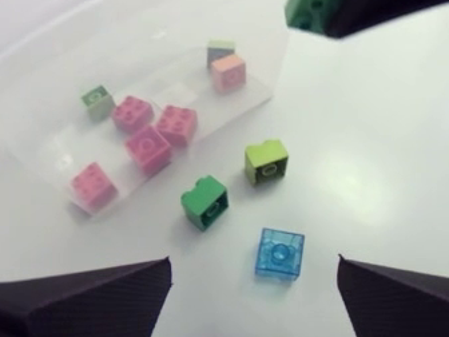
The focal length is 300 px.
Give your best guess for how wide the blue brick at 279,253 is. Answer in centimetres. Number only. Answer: 3.3
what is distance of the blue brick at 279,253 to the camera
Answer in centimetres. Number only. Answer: 21.5
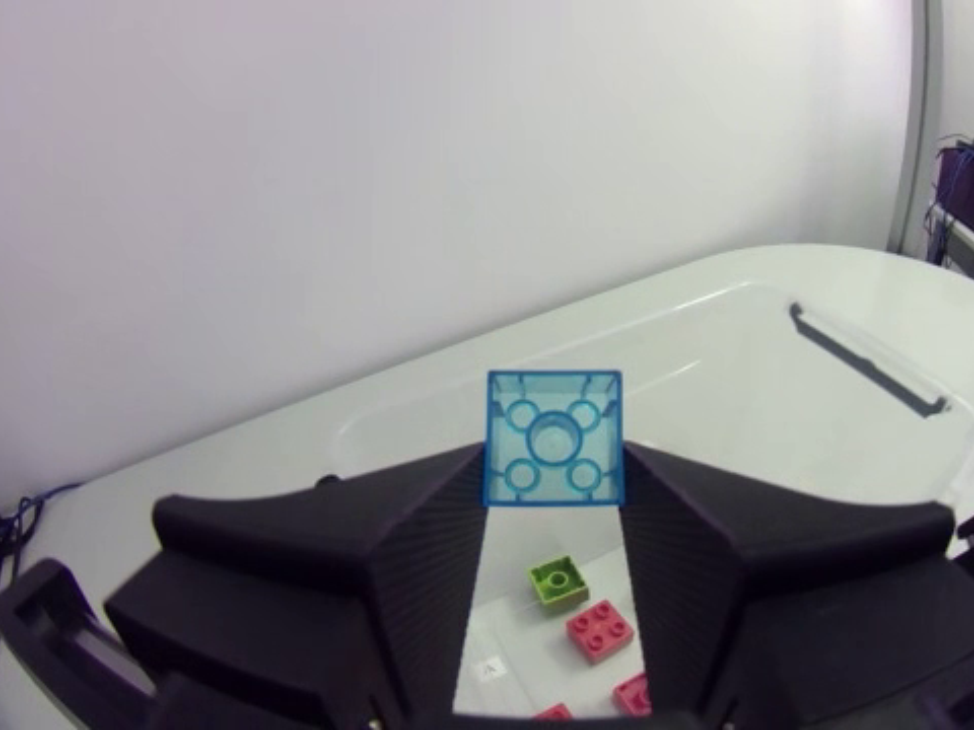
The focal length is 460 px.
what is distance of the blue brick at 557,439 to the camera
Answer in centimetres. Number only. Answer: 10.5
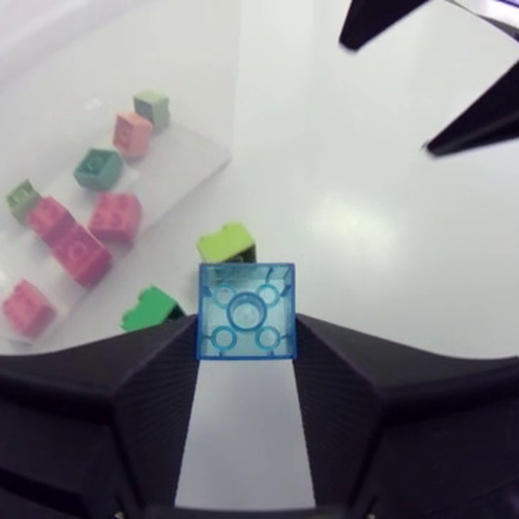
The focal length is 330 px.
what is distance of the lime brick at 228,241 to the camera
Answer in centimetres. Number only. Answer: 19.6
